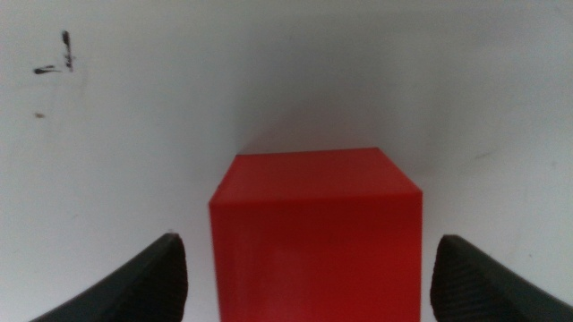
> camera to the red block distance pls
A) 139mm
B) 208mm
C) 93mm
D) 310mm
C
